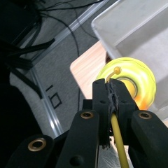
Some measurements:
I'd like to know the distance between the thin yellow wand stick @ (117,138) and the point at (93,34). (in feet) The distance is about 4.3 feet.
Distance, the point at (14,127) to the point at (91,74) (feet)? I get 3.0 feet.
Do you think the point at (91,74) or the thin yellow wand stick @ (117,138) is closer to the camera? The thin yellow wand stick @ (117,138), by the look of it.
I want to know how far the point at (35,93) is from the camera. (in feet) It's 5.2 feet away.
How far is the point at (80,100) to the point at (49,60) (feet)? They're about 1.7 feet apart.
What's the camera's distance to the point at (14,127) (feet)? I'd estimate 3.9 feet.
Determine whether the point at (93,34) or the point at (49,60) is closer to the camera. The point at (93,34) is the nearer one.
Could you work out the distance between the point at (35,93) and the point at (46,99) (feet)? 0.5 feet or so.
